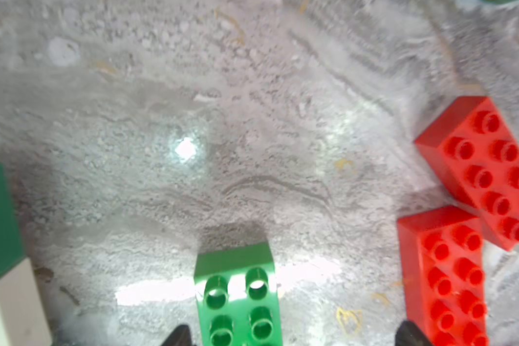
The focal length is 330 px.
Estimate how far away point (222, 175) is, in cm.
14.2
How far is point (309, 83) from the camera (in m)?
0.144
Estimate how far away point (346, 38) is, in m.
0.145
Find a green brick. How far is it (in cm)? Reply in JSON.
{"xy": [236, 282], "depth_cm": 12.9}
